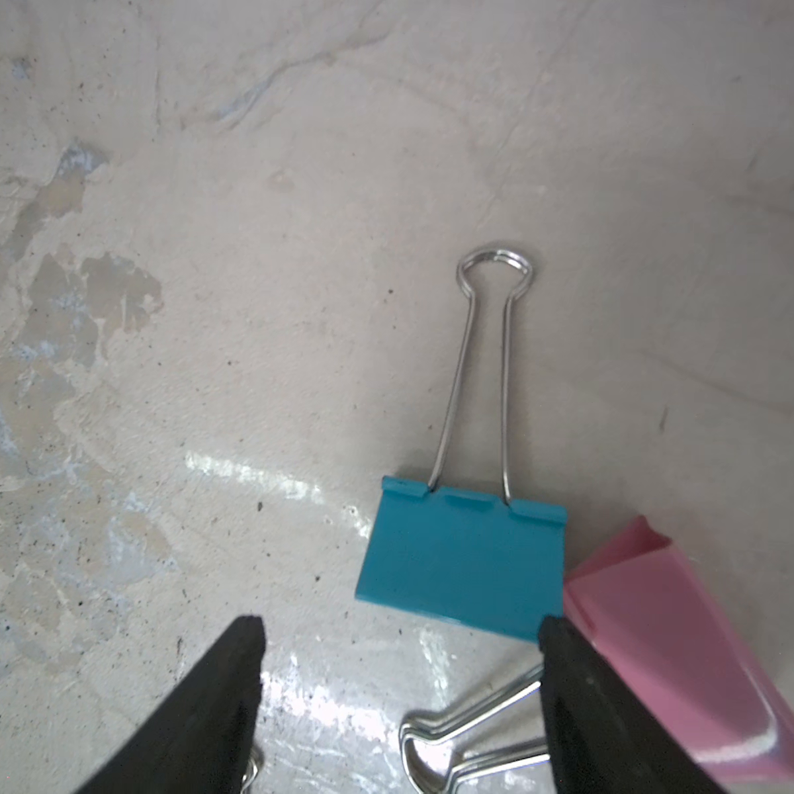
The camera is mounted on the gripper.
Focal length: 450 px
(1) Is my end effector aligned on the teal clip located at [463, 558] inside 3.2 centimetres? True or false?
Solution: true
(2) Would the teal clip located at [463, 558] remain out ahead of the end effector after it moves 5 centimetres forward? True or false?
Solution: false
